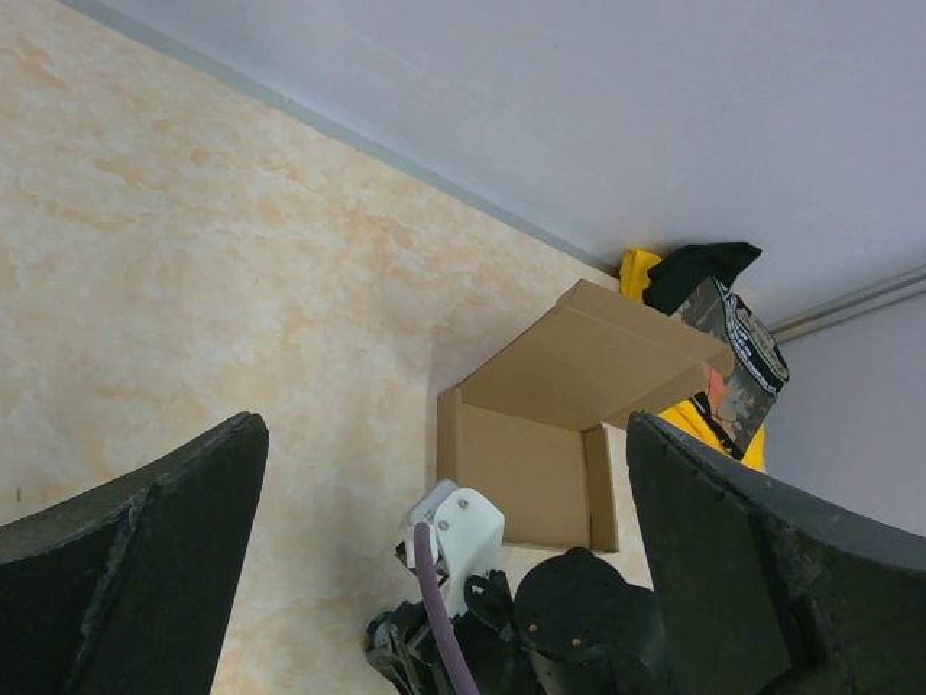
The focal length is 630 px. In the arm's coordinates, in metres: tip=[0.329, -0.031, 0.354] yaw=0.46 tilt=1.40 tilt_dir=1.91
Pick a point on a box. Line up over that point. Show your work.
Box: pixel (606, 361)
Spot straight below the gripper: (147, 585)
Error right in the picture ≈ 0.324 m
Error up in the picture ≈ 0.201 m
Picture right, in the arm's axes = (cos(yaw), sin(yaw)) = (cos(0.46), sin(0.46)) = (0.896, 0.444)
Picture up, in the arm's axes = (-sin(yaw), cos(yaw)) = (-0.444, 0.896)
Move = error right · picture right + error up · picture up = 0.324 · (0.896, 0.444) + 0.201 · (-0.444, 0.896) = (0.201, 0.324) m
Goal = tip + move = (0.329, -0.031) + (0.201, 0.324) = (0.530, 0.293) m
Length of the move = √(0.201² + 0.324²) = 0.381 m
Lined up before moving (within 0.02 m)? 0.381 ≥ 0.02, so no
